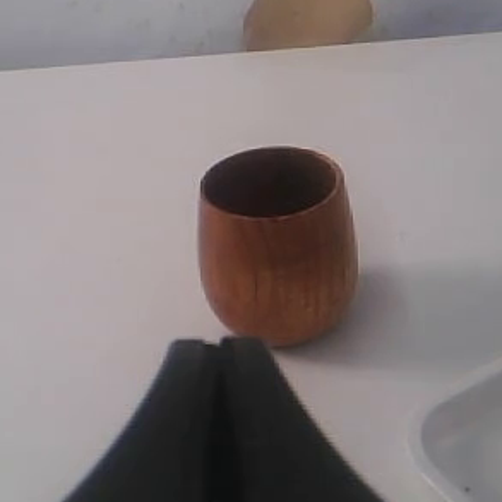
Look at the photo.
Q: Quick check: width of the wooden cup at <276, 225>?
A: 7.1 centimetres
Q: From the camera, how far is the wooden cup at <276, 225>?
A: 35.6 centimetres
